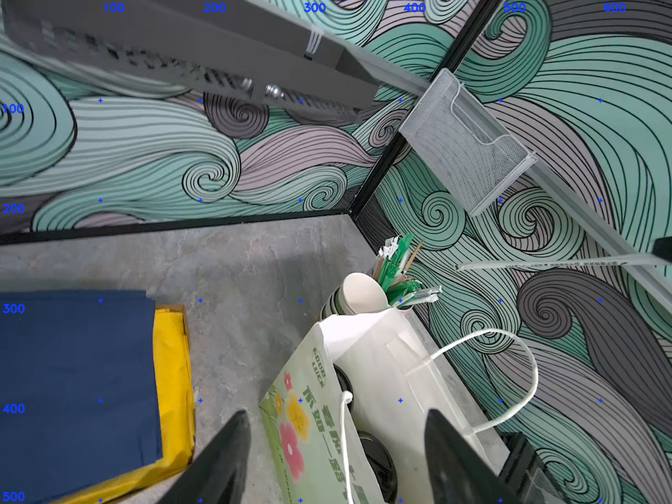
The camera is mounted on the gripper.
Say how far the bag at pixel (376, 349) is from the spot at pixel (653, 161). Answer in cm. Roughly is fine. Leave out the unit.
57
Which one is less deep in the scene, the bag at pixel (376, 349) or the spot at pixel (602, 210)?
bag at pixel (376, 349)
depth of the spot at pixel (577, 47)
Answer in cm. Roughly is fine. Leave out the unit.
53
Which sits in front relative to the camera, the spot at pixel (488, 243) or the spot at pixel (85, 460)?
spot at pixel (85, 460)
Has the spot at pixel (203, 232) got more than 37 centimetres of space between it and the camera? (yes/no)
yes
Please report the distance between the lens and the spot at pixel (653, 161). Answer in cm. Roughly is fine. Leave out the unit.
48
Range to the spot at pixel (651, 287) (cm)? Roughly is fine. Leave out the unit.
47
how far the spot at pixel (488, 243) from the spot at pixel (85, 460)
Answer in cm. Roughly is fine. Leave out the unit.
79
